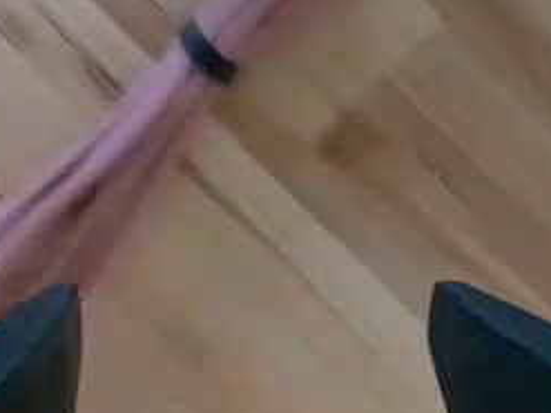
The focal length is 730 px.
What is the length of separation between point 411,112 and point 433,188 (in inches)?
0.66

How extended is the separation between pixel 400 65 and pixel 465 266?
0.05 m

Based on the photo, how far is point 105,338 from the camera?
0.560 feet

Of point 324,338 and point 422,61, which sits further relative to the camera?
point 324,338

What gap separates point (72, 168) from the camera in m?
0.15

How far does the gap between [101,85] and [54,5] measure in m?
0.02

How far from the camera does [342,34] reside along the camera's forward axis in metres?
0.15

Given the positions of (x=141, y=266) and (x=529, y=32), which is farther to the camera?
(x=141, y=266)

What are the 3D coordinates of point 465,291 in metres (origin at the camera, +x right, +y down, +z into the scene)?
(0.026, 0.012, 0.106)

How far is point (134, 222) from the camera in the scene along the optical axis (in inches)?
6.27

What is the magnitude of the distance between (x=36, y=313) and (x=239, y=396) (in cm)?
9.3

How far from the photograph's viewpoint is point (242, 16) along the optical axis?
0.14 m

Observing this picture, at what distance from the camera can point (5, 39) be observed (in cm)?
14.9

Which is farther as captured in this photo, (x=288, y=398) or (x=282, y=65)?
(x=288, y=398)

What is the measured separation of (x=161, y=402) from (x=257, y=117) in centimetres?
7.5

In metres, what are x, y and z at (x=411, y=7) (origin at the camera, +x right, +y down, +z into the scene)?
(0.026, -0.039, 0.144)

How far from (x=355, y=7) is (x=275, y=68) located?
20 millimetres

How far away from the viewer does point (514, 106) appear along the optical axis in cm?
14.9

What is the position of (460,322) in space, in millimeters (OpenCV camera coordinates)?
(24, 15, 99)

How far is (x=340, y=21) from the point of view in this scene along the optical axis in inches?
5.71

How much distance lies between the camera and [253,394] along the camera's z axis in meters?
0.17
